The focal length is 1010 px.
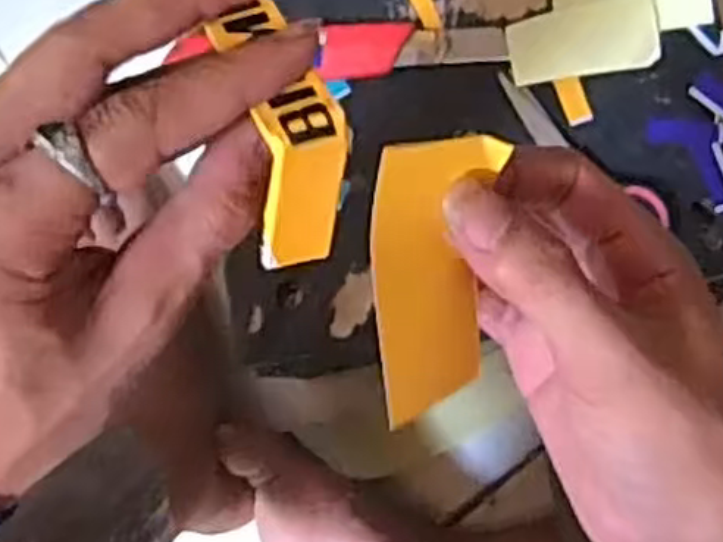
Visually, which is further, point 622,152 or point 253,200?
point 622,152

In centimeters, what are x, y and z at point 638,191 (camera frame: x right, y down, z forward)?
(13.9, -4.0, 49.2)

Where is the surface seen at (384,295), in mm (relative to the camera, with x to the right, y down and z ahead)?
(6, 6, 266)

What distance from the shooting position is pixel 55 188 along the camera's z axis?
239 mm

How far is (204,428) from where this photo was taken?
0.563 metres

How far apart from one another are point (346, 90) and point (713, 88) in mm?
190

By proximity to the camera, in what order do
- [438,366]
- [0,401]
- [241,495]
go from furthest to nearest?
1. [241,495]
2. [438,366]
3. [0,401]

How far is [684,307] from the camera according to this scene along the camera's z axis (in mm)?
286

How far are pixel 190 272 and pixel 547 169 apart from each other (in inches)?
4.07

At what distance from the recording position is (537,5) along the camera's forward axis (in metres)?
0.512

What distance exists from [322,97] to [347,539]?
1.206 ft

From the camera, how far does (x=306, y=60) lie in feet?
0.837

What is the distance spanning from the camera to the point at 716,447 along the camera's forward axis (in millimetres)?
274

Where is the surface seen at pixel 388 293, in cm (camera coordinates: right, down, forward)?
(0.7, 0.6, 26.6)

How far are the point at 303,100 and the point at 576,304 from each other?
0.294ft

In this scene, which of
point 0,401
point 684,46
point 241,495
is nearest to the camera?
point 0,401

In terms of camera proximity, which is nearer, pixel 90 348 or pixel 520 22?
pixel 90 348

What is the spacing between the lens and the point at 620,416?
0.894 ft

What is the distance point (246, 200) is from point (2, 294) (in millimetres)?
61

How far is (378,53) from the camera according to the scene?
520mm

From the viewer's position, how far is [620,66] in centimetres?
50.0

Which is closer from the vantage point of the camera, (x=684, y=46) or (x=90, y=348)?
(x=90, y=348)

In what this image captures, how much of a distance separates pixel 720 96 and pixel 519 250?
281 millimetres
